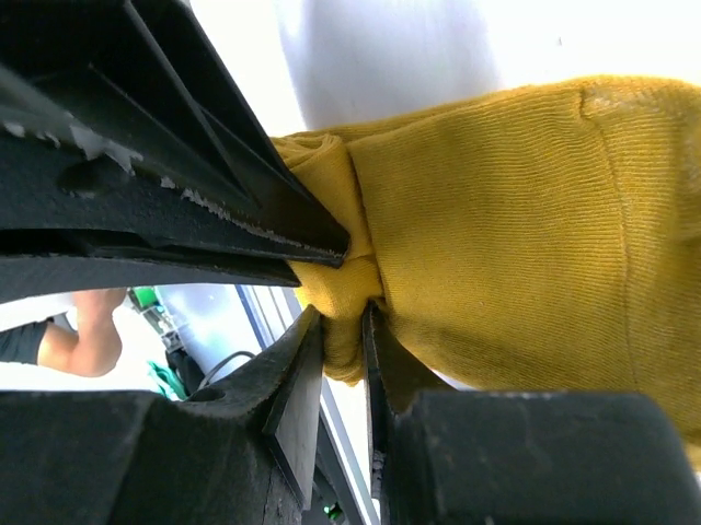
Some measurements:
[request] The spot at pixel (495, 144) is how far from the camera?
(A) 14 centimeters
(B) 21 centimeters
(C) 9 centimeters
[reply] (C)
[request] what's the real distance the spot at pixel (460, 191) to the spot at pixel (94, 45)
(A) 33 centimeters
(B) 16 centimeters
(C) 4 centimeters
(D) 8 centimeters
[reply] (D)
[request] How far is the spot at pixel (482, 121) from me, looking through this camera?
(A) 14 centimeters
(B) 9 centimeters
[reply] (B)
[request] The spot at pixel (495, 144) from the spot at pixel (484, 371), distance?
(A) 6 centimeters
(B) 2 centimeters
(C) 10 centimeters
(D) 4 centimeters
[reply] (A)
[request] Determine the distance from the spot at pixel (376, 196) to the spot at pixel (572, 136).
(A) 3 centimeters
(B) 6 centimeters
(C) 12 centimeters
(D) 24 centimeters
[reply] (B)
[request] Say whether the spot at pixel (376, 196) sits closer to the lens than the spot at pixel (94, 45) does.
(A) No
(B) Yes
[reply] (A)
